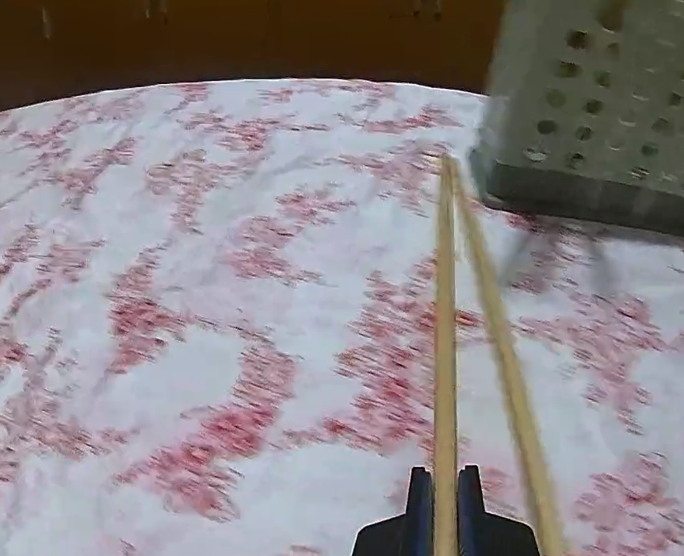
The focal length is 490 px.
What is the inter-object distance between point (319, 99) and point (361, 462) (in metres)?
0.25

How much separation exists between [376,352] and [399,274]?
39mm

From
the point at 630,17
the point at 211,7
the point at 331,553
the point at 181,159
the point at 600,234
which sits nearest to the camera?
the point at 331,553

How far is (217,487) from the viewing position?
0.12 m

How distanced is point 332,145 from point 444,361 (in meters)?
0.15

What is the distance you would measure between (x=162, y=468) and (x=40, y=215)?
0.17 meters

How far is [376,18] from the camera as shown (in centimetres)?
121.4

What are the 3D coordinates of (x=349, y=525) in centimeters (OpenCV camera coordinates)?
(0.0, 6.4, 11.6)

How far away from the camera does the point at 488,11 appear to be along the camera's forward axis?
1.16 meters

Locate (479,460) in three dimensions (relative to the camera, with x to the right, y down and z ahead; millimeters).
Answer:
(38, 52, 129)

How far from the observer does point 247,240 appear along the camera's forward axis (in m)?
0.20

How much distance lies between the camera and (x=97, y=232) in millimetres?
208

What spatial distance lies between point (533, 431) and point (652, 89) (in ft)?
0.51

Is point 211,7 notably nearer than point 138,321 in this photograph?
No

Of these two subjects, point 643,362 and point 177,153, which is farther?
point 177,153

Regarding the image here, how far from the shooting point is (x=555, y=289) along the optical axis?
183 millimetres

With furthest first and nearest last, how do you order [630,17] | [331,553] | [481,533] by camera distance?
[630,17] > [331,553] > [481,533]

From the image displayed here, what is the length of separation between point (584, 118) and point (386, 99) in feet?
0.50

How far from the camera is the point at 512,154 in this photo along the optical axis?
20.6 cm

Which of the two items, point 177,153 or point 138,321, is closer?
point 138,321

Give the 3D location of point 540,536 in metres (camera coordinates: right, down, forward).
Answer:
(0.052, 0.069, 0.110)

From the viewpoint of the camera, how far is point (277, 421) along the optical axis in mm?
140

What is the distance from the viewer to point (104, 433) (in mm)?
135
